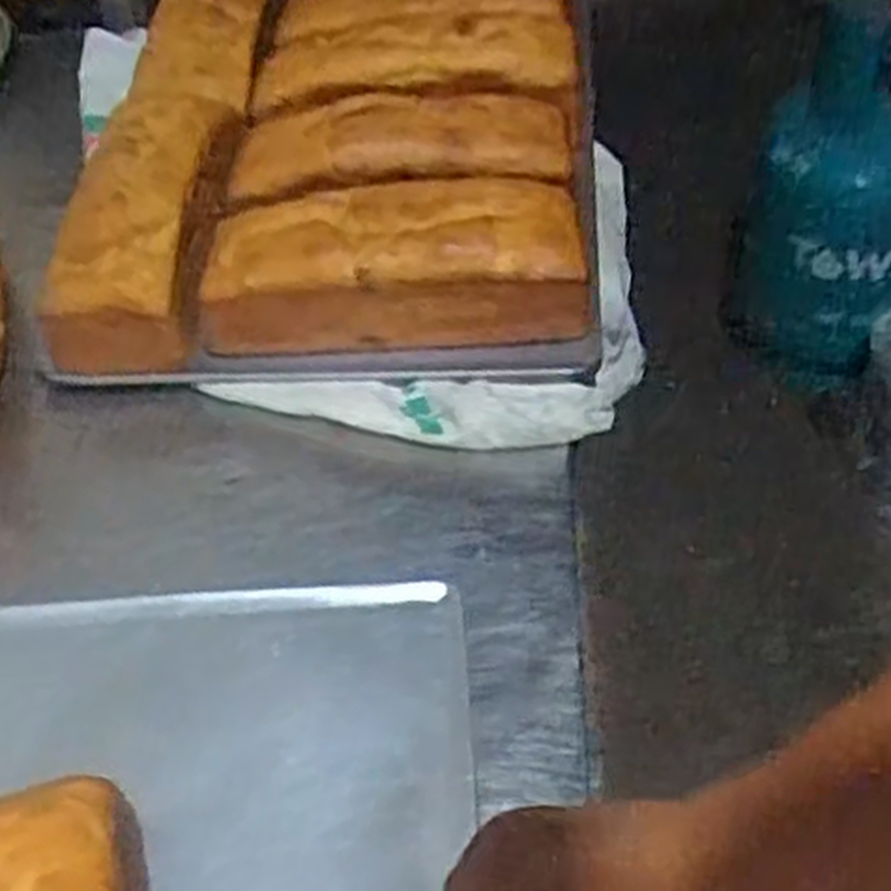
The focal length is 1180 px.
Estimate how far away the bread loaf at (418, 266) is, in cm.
66.8
